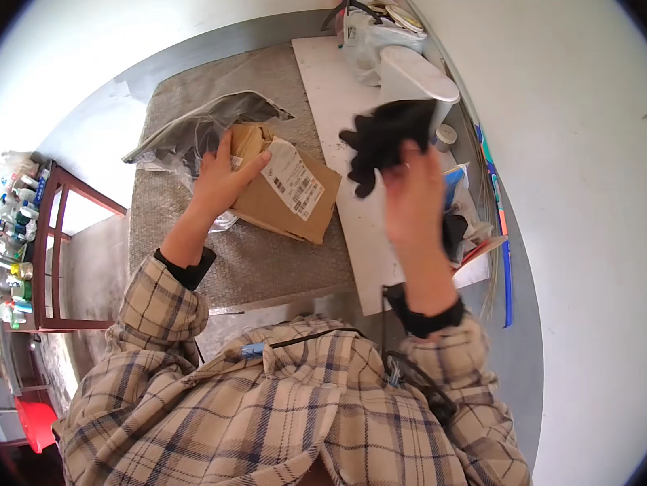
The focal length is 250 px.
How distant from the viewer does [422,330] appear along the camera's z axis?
0.274 m

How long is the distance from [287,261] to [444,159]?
1.530 feet

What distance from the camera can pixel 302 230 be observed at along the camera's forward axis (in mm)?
441

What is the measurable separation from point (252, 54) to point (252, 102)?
2.139 feet

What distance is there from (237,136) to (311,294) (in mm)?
339

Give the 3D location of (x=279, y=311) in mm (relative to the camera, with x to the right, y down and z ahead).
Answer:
(-241, 371, 1312)

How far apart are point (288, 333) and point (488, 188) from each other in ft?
1.658

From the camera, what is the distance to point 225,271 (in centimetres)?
52.0

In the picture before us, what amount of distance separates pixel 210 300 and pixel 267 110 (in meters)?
0.409

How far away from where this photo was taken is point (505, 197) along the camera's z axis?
0.427 meters

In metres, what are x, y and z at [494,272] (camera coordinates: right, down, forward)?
(0.409, 0.068, 0.492)

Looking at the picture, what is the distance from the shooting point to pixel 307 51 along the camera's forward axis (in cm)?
69.7

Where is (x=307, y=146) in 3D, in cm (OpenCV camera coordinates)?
(-4.2, -24.2, 59.5)

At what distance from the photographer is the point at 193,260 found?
0.973ft

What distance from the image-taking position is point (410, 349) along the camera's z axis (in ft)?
0.901

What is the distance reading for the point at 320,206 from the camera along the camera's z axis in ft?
1.511

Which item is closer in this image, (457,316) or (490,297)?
(457,316)

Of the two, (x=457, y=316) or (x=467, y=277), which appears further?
(x=467, y=277)

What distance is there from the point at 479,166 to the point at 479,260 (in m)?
0.224

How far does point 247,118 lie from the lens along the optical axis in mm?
381
